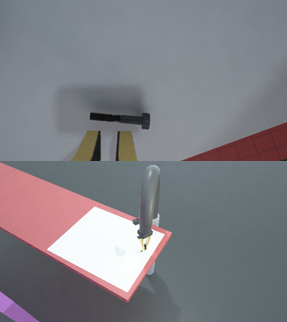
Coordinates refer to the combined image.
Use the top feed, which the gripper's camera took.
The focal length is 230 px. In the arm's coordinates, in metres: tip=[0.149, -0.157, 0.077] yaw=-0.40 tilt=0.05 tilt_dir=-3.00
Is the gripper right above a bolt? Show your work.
Bolt: at (123, 118)
Spot straight below the gripper: (113, 126)
Offset right in the picture: about 0.007 m
Offset up in the picture: about 0.011 m
Picture right, in the arm's axes = (cos(yaw), sin(yaw)) = (cos(-0.40), sin(-0.40)) = (0.921, -0.389)
Picture up, in the arm's axes = (-sin(yaw), cos(yaw)) = (0.389, 0.921)
Move = offset right * picture right + offset up * picture up = 0.007 * (0.921, -0.389) + 0.011 * (0.389, 0.921) = (0.011, 0.007) m
New position = tip + move = (0.149, -0.157) + (0.011, 0.007) = (0.160, -0.150) m
Length of the move = sqrt(0.011^2 + 0.007^2) = 0.013 m
Lined up (within 0.02 m)? 0.013 < 0.02, so yes
